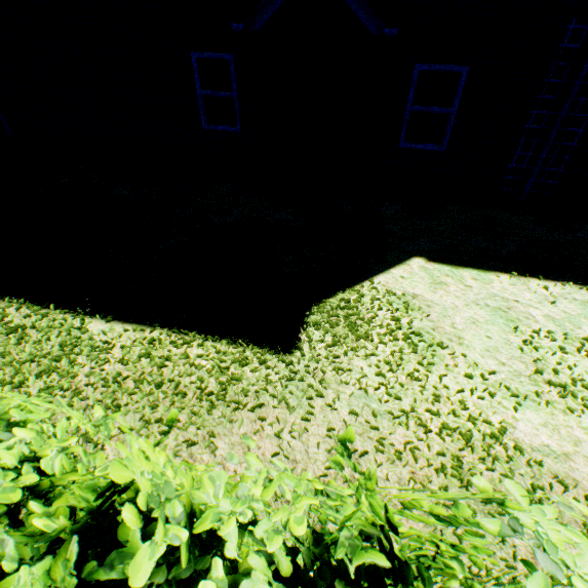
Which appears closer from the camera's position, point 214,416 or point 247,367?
point 214,416

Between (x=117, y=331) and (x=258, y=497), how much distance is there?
13.8ft

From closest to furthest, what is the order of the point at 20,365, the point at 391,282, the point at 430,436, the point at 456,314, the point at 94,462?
1. the point at 94,462
2. the point at 430,436
3. the point at 20,365
4. the point at 456,314
5. the point at 391,282

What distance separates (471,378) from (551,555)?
331 centimetres

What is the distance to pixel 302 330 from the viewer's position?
467cm

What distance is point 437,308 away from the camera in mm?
5032

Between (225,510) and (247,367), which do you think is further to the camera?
(247,367)

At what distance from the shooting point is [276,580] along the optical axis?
47.1 inches

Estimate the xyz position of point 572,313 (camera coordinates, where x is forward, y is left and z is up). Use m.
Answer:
(4.96, -4.31, -0.31)

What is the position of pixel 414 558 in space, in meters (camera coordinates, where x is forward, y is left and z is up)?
(1.54, -0.59, -1.29)

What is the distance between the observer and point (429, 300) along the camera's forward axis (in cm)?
517

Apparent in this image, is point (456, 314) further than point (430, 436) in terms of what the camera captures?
Yes

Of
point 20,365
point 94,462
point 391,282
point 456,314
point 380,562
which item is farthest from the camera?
point 391,282

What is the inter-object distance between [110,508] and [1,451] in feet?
1.48

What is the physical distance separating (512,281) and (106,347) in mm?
6405

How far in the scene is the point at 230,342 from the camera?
4.46 metres

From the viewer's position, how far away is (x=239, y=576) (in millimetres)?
1133

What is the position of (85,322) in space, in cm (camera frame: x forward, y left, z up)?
(477, 297, -42)

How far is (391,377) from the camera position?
4053mm

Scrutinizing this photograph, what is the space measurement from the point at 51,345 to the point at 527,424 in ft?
19.4

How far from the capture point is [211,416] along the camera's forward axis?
366cm

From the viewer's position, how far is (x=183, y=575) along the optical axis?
1089 mm

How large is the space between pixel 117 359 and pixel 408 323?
13.1 feet
